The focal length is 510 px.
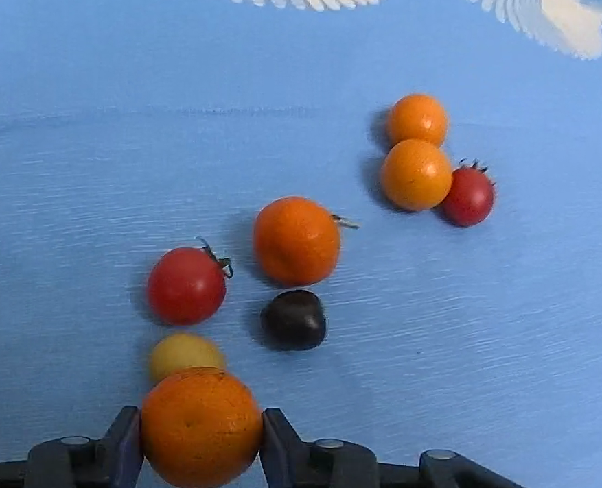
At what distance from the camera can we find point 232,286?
0.714ft

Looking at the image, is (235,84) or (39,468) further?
(235,84)

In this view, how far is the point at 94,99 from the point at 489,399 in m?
0.252

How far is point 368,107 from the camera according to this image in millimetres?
302

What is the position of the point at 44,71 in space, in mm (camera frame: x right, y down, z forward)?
(-141, -103, 254)

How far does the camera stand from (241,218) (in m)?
0.237

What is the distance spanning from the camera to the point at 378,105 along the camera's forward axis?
305 mm

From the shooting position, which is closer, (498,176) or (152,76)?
(152,76)

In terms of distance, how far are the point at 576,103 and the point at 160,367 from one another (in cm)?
40.1

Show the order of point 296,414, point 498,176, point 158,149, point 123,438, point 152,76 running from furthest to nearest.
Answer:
point 498,176
point 152,76
point 158,149
point 296,414
point 123,438

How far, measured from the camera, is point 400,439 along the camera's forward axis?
202mm

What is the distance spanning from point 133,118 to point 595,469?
0.307 m

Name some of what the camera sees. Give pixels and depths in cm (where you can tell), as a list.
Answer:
- blue tablecloth [14,181]: 21.6 cm
- red tomato [187,286]: 18.8 cm
- yellow fruit [187,358]
- dark purple fruit [293,320]: 20.1 cm

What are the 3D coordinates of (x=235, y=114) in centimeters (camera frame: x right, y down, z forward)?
(-3.4, -7.0, 27.0)

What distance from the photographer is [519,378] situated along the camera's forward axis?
0.767 ft

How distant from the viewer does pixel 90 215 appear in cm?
21.7

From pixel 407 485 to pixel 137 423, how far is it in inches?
2.70

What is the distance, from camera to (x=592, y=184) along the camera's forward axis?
0.336 m
